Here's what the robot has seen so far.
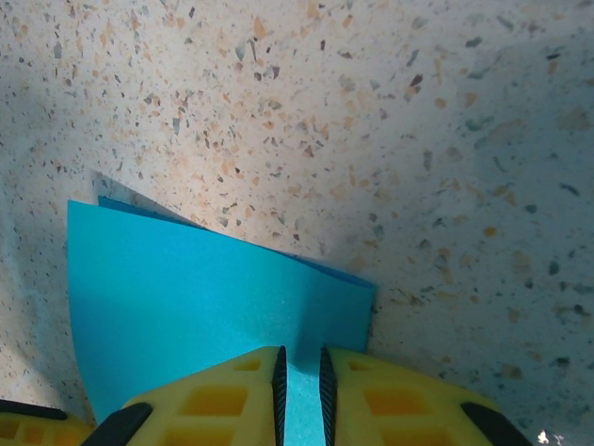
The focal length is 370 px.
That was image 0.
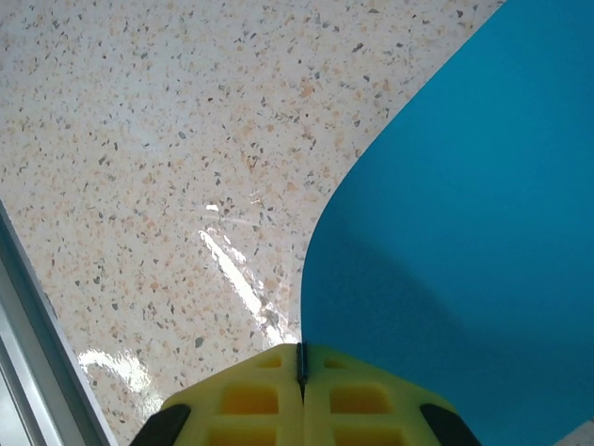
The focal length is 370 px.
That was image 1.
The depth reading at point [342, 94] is 5.5 inches.
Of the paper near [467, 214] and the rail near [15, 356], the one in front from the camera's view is the paper.
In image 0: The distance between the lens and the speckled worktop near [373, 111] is 2.9 inches.
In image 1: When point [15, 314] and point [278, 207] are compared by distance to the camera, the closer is point [278, 207].
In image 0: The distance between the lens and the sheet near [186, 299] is 4.4 inches.
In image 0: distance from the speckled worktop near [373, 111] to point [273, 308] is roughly 2.1 inches
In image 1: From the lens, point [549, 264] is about 4.1 inches away.
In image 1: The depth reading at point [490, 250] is 4.4 inches.
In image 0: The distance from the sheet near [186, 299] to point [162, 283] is 0.4 inches.
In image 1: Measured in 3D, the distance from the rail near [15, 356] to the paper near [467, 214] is 8.9 inches.
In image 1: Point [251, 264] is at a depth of 5.8 inches.
